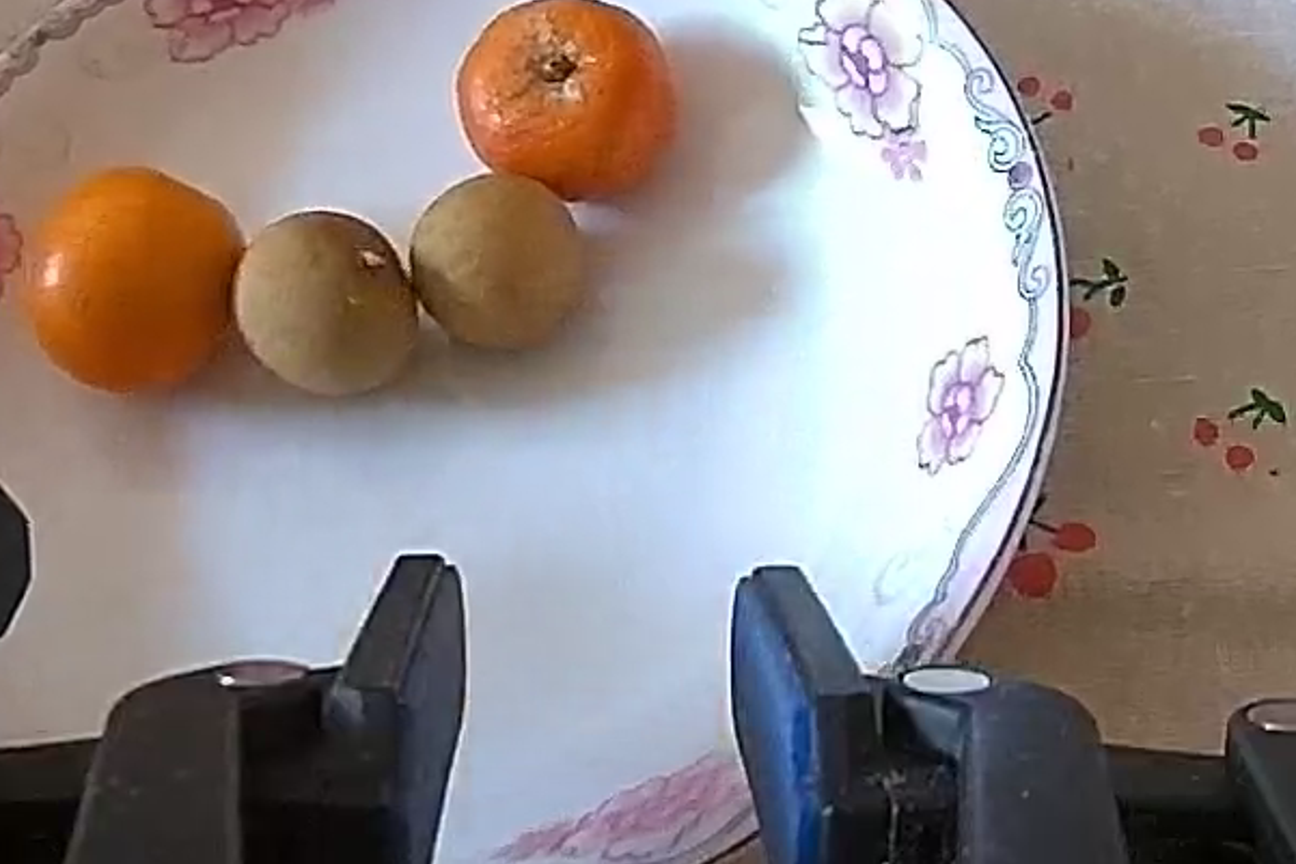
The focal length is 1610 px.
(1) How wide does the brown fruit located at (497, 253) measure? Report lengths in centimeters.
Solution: 2.6cm
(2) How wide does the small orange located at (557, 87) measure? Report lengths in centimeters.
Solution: 3.5cm
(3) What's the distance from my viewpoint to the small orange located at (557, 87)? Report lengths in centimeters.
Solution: 24.8cm
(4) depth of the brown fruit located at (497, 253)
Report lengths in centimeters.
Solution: 23.6cm
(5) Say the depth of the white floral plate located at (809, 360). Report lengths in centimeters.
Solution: 23.5cm
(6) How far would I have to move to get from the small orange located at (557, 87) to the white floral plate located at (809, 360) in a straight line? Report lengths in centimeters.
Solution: 5.7cm
